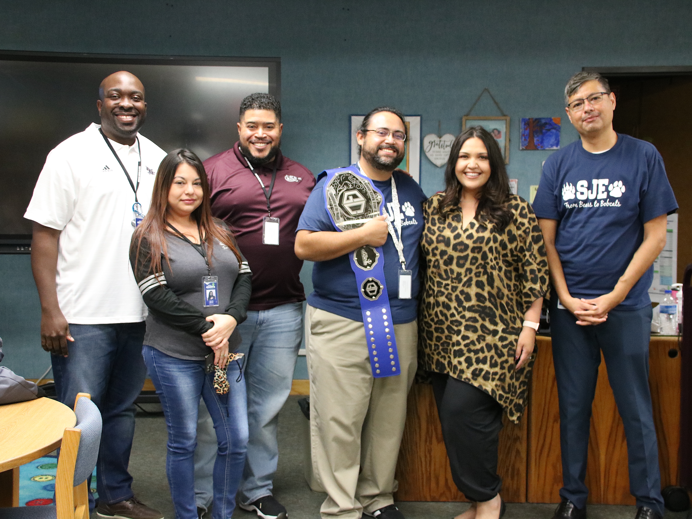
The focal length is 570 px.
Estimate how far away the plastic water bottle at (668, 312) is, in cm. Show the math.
Endpoints: (667, 289), (668, 335)
Real size ≈ 20.0 cm
Apparent size = √((668 − 667)² + (335 − 289)²) = 46 px
Depth = focal length × real size ÷ apparent size = 570 × 20.0 ÷ 46 = 247.8 cm
